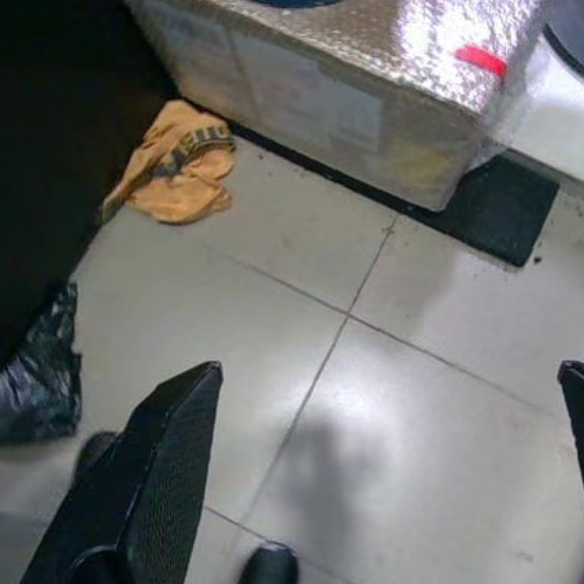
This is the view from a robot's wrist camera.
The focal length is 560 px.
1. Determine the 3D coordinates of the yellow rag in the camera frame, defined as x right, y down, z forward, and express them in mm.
(-214, -175, 729)
